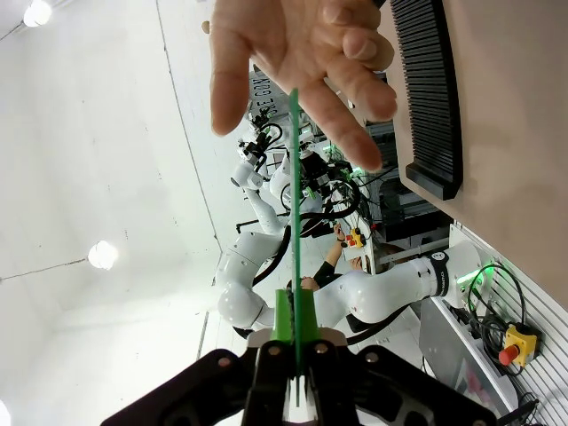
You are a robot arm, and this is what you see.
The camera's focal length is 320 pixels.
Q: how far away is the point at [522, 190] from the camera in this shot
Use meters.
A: The point at [522, 190] sits about 0.39 m away.
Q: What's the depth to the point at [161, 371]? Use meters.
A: Close to 3.20 m.
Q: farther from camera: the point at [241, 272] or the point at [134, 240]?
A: My answer is the point at [134, 240].
